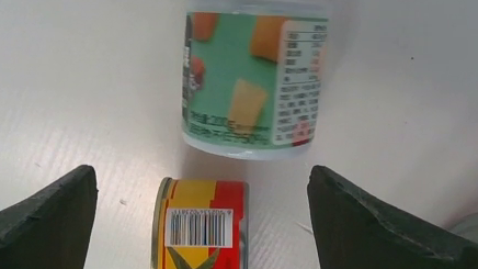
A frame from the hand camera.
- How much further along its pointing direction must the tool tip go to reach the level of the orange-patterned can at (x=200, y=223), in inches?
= 0.3
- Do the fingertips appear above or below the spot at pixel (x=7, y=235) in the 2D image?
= above
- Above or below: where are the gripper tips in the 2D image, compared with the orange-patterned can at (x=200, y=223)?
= above
